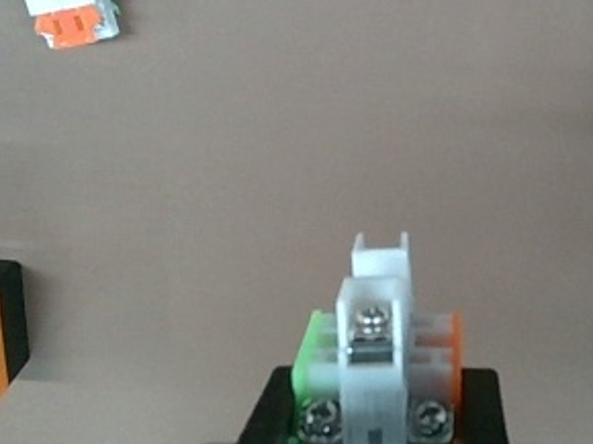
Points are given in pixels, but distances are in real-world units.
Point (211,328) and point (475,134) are 21.8 centimetres apart.
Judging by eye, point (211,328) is 54.8 centimetres from the camera.
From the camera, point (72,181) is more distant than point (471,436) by 38.3 centimetres.
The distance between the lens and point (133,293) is 54.5 centimetres.
